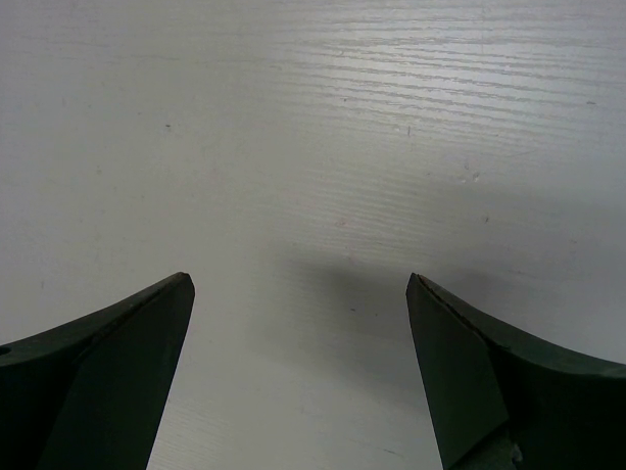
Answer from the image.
| est. distance the spot at pixel (235, 203) to the spot at pixel (526, 236) (m) | 0.165 |
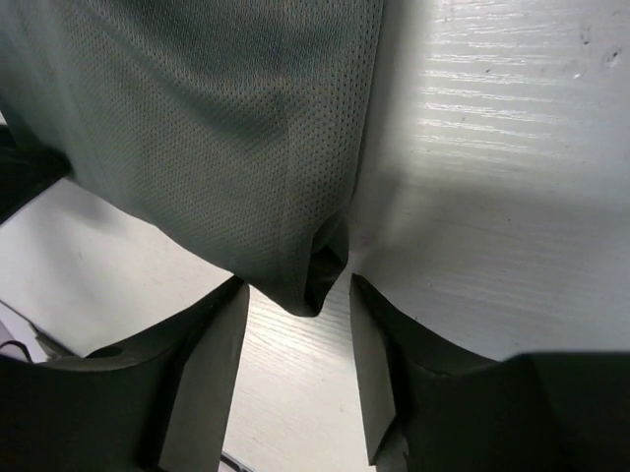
| est. distance the spot at pixel (253, 309) to the spot at pixel (602, 220) (m) | 0.155 |
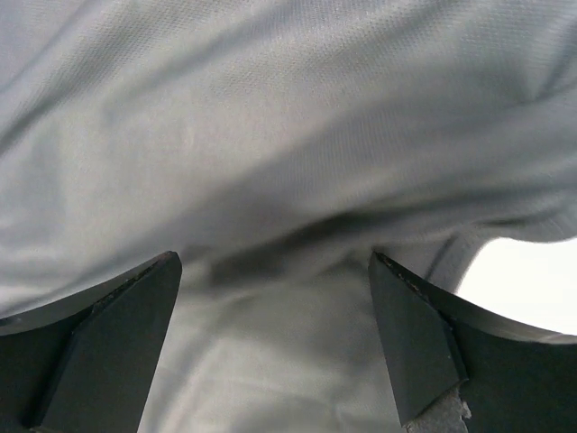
| est. distance the spot at pixel (59, 220) to the spot at pixel (2, 290) (m) | 0.084 |
